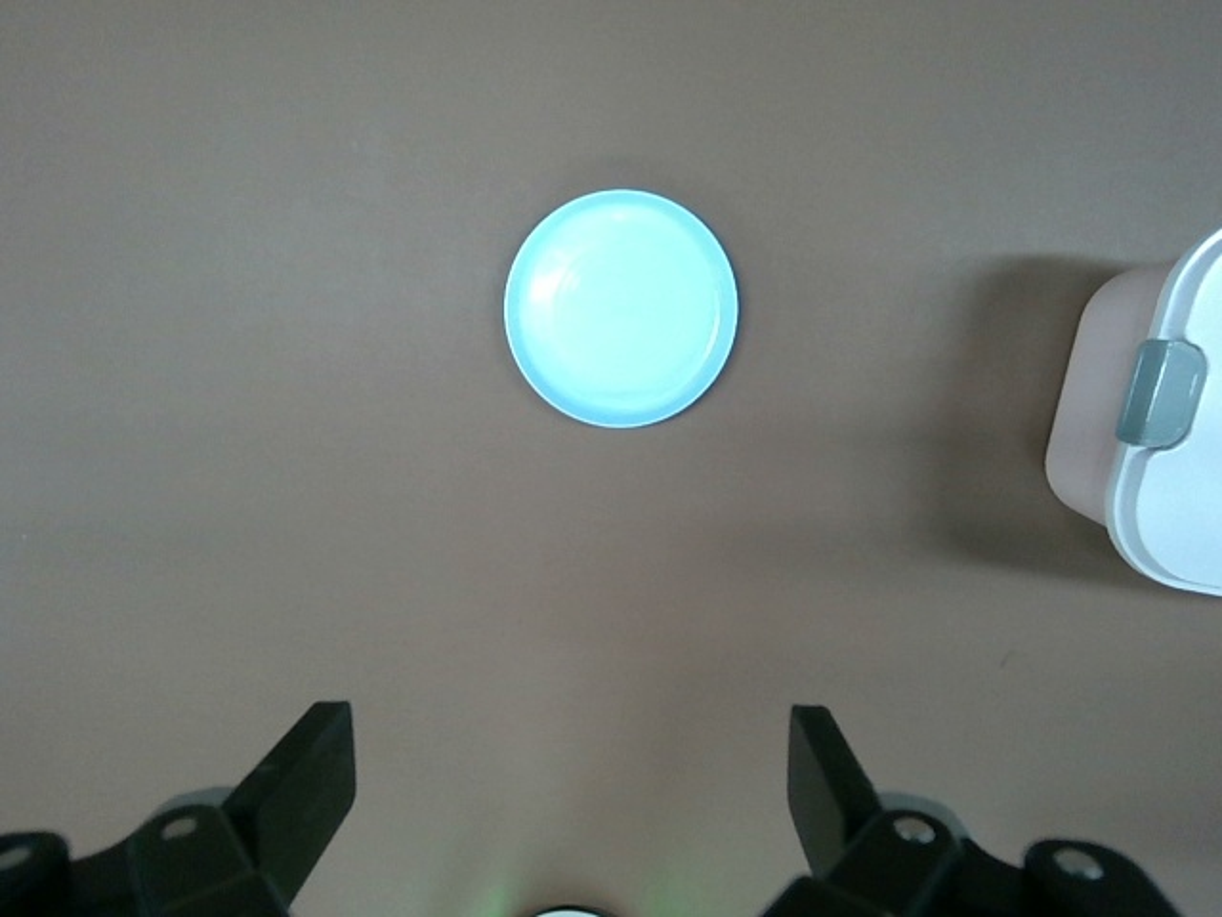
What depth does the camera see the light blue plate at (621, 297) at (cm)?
Its depth is about 59.4 centimetres.
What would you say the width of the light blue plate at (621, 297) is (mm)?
It's about 183 millimetres across.
